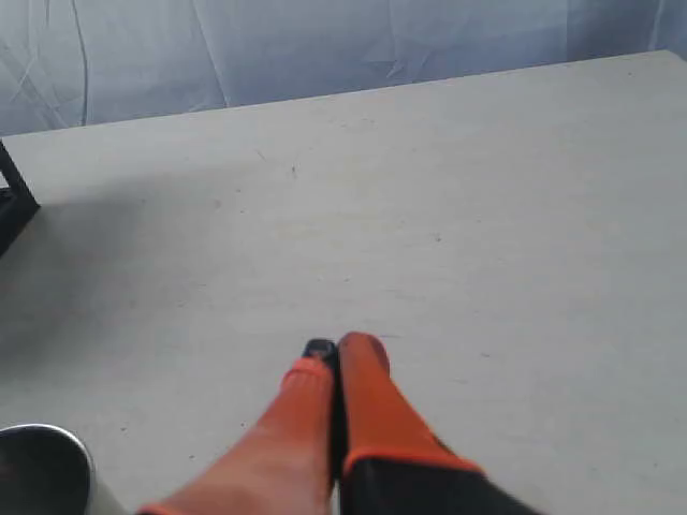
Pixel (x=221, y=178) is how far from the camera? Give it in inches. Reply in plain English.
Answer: Seen from the camera, pixel (x=221, y=178) lies at a depth of 21.2 inches.
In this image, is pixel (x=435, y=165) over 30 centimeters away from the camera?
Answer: Yes
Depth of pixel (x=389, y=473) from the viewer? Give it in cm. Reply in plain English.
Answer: Pixel (x=389, y=473) appears at a camera distance of 6.8 centimeters.
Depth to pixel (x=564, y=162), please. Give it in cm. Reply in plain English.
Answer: Along the camera's viewing axis, pixel (x=564, y=162) is 47.4 centimeters out.
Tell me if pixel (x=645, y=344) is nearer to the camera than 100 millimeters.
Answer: No
